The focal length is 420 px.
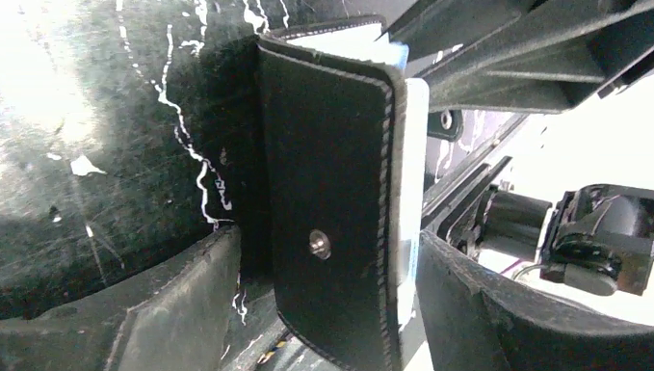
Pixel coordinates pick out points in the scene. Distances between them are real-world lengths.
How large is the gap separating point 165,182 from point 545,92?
5.64 inches

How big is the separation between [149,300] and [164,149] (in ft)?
0.173

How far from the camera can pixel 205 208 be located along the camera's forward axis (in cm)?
13.9

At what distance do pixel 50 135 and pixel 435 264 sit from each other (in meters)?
0.104

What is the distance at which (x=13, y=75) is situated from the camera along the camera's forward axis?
0.088 m

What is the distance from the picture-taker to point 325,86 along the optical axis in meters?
0.106

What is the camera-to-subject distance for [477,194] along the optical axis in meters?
0.392

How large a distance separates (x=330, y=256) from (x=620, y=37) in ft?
0.387

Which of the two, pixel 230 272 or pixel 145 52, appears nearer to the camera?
pixel 145 52

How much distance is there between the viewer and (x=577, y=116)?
0.600m

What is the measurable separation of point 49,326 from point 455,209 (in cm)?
34.4

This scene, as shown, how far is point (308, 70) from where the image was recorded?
0.350 ft

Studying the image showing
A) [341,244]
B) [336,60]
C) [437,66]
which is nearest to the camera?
[336,60]

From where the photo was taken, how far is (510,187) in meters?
0.483

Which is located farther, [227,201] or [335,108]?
[227,201]

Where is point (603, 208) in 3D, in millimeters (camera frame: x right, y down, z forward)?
(234, 20, 347)

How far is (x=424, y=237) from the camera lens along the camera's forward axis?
0.448ft

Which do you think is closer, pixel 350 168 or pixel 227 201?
pixel 350 168

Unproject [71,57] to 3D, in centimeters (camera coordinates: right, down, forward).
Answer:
(-6.0, -3.0, 9.7)

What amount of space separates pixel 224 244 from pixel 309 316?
0.140 ft

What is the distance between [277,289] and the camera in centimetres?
16.2

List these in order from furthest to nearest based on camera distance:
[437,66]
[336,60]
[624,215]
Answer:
[624,215] > [437,66] > [336,60]

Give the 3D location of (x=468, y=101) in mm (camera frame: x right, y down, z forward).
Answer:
(54, -32, 157)
